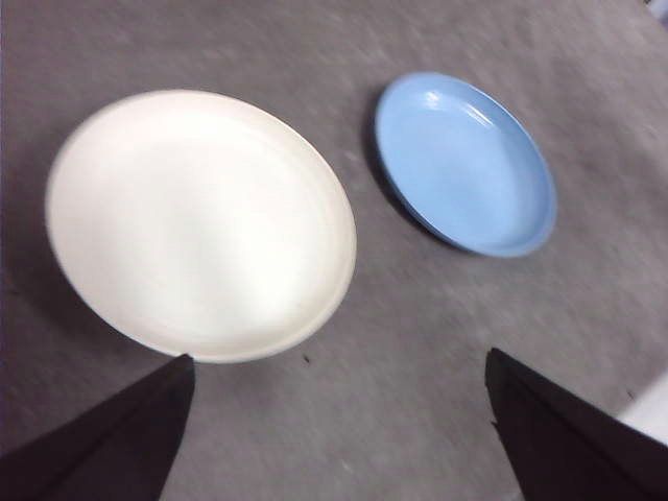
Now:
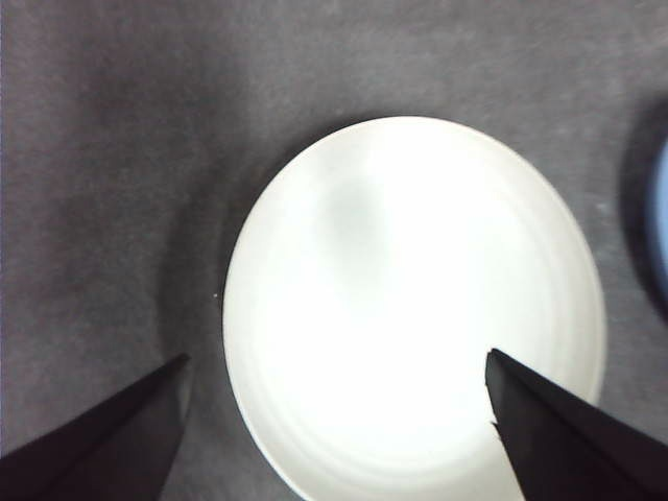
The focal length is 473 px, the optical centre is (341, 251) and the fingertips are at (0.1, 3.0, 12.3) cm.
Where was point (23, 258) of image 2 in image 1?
out of view
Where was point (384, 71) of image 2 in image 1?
[169, 77]
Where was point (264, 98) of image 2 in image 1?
[75, 96]
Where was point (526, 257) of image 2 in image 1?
[296, 185]
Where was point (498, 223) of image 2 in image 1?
[271, 165]
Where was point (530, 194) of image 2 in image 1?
[290, 143]
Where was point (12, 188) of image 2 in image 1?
out of view
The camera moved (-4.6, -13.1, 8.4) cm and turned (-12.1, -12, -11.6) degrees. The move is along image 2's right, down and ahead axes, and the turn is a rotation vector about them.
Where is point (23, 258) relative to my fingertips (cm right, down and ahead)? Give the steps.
Match in image 1: out of view, so can't triangulate
Depth ≈ 21.5 cm
Right of the camera = (x - centre x) * depth / focal length = (23 - 341) * 21.5 / 473 = -14.5 cm
Down from the camera = (y - centre y) * depth / focal length = (258 - 251) * 21.5 / 473 = 0.3 cm
Offset = (right, down, depth) - fingertips = (-14.5, 0.3, 21.5) - (0.1, 3.0, 12.3) = (-14.6, -2.7, 9.2) cm
Would the fingertips close on that exact spot? no
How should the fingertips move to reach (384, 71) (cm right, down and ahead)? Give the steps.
Match in image 1: (169, 77)
Lens distortion: small
Corrected for the turn = (169, 77) rotated by (12.1, 12, 11.6) degrees = (312, -60)
Shift in y = -60 - 71 = -131 px
Pixels from centre = -60 - 251 = -311 px
Depth = (focal length * move down - pixels from centre * move ahead) / shift = (473 * (-13.1) - (-311) * 8.4) / (-131) = (-6196.3 - (-2612.4)) / (-131) = -3583.9 / (-131) = 27.4 cm
Right of the camera = (x - centre x) * depth / focal length = (384 - 341) * 27.4 / 473 = 2.5 cm
Down from the camera = (y - centre y) * depth / focal length = (71 - 251) * 27.4 / 473 = -10.4 cm
Offset = (right, down, depth) - fingertips = (2.5, -10.4, 27.4) - (0.1, 3.0, 12.3) = (2.4, -13.4, 15.1) cm
Would the fingertips close on that exact spot? no
